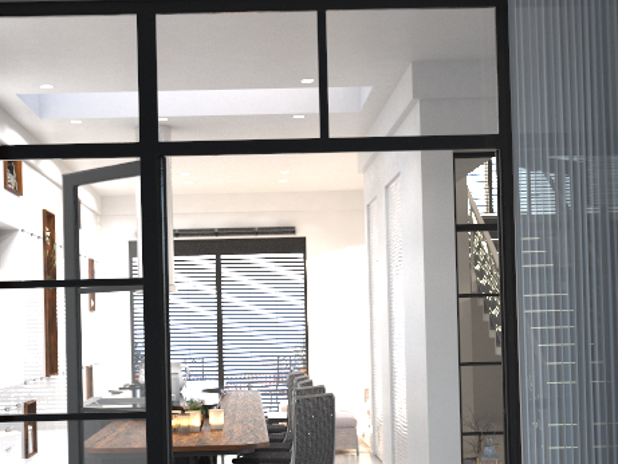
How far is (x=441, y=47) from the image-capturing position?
4.69 m

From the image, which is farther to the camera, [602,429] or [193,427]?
[193,427]

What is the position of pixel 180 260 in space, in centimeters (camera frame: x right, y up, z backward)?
(-188, -42, -1727)

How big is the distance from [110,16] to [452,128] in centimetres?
139

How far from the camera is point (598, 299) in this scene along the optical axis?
4387 mm

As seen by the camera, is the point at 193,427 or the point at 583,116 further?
the point at 193,427

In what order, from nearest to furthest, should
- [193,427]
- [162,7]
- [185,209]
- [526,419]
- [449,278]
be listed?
[526,419] → [162,7] → [193,427] → [449,278] → [185,209]

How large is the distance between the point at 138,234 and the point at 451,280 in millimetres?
4591

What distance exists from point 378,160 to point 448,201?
286cm

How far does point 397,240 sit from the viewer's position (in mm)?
10557

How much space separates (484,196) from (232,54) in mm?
4739

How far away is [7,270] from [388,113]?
62.6 inches

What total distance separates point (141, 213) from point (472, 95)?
53.6 inches

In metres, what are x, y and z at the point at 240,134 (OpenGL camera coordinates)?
(-0.27, 0.37, -4.62)

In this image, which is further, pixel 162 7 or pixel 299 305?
pixel 299 305

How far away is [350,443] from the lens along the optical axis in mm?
12812

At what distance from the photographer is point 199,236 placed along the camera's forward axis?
674 inches

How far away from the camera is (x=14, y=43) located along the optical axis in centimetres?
461

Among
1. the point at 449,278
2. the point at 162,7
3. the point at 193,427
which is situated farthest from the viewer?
the point at 449,278

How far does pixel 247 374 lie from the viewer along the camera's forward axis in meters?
17.2

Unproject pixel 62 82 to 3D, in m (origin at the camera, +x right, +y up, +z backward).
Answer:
(-0.95, 0.58, -4.60)

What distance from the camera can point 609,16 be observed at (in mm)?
4479

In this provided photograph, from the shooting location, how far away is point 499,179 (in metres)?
4.66
